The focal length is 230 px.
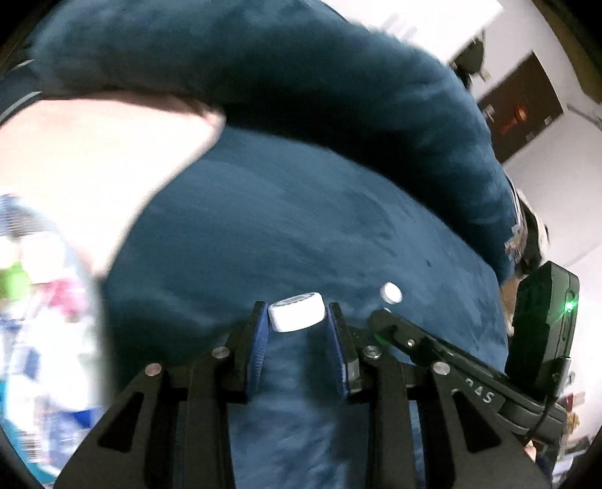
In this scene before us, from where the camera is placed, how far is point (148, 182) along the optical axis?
0.23m

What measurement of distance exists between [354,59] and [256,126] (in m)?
0.22

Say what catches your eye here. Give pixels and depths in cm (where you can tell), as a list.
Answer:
- dark door (519, 116)
- thick blue bolster (301, 94): 29.9 cm
- blue velvet cushion (282, 233): 29.7 cm
- white bottle cap (297, 312): 11.1 cm
- pale floor (75, 169)

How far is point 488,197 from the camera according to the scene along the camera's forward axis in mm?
439

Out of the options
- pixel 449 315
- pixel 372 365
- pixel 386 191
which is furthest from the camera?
pixel 386 191

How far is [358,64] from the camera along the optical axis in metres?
0.26

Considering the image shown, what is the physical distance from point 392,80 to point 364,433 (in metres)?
0.51

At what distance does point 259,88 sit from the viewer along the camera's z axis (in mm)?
287

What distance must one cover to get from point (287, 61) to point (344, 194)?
24.5cm

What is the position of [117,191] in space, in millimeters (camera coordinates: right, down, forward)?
(-217, -70, 204)

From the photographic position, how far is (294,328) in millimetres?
110

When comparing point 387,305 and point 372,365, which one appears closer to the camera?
point 372,365

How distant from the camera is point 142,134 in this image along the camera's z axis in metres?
0.26

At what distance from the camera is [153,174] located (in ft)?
0.79

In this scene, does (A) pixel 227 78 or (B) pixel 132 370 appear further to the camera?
(A) pixel 227 78

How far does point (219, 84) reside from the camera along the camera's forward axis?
0.900ft

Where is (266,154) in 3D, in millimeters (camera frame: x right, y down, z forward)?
(-56, -161, 362)

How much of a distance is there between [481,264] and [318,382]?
27.74 inches
